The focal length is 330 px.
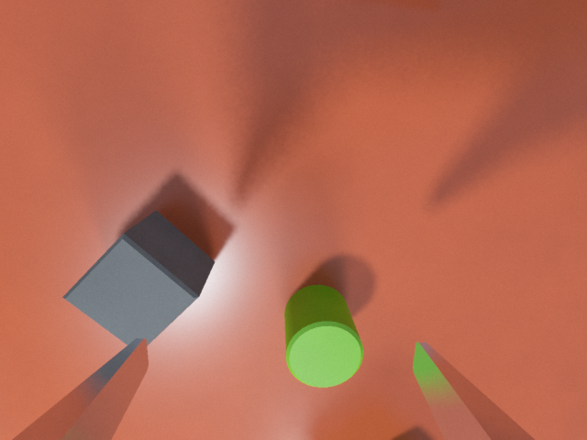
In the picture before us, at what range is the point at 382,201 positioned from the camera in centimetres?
14.8

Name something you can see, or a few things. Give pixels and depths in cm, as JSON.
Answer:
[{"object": "cylinder", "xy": [321, 337], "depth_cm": 12.8}, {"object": "cube", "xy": [142, 280], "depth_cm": 11.6}]

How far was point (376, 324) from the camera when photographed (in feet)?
0.54

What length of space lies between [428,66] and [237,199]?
0.10m

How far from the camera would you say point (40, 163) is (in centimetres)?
13.7

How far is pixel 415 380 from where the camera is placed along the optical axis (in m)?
0.18

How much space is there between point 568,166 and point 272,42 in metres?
0.14

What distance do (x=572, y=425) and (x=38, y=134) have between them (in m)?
0.31

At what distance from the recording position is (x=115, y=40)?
12.5 centimetres

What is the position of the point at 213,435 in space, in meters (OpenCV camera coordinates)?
(-0.043, 0.117, 0.180)

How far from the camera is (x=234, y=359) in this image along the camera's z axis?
16.7 centimetres

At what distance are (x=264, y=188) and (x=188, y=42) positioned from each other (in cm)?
6.3

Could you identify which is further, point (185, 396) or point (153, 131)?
point (185, 396)

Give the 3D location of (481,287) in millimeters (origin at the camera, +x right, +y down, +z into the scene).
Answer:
(92, 33, 162)

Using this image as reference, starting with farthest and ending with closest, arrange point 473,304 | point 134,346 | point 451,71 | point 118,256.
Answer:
1. point 473,304
2. point 451,71
3. point 118,256
4. point 134,346

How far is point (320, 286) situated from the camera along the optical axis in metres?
0.15

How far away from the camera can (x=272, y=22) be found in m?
0.13

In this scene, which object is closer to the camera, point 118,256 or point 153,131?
point 118,256
